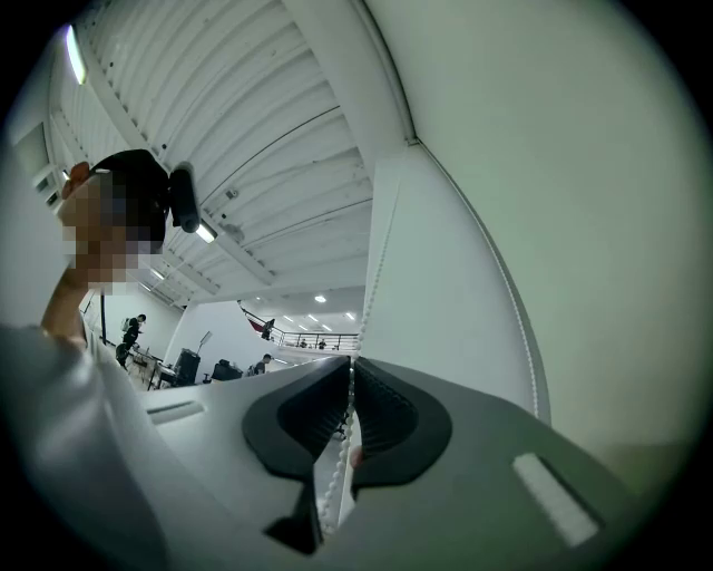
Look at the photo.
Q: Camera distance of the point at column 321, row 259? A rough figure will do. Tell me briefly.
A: The point at column 321, row 259 appears at a camera distance of 189 cm.
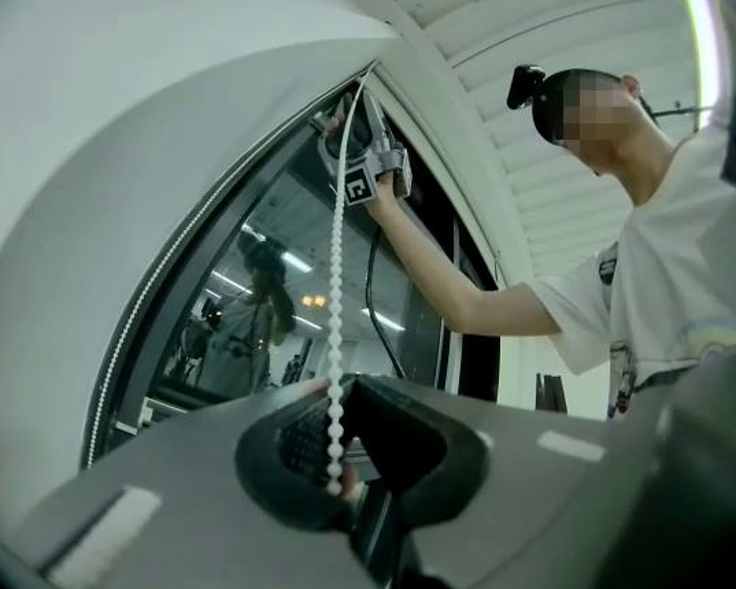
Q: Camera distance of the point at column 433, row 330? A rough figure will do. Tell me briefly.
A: The point at column 433, row 330 appears at a camera distance of 75 cm.
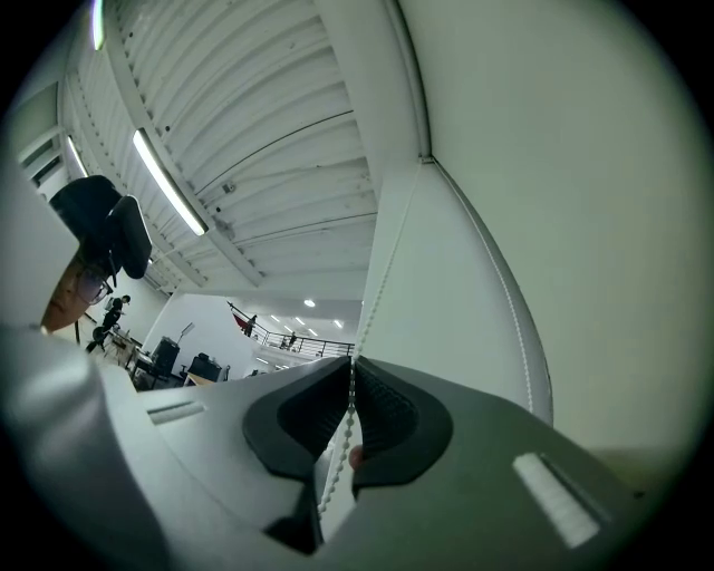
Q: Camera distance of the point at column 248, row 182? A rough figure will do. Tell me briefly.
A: The point at column 248, row 182 appears at a camera distance of 110 cm.
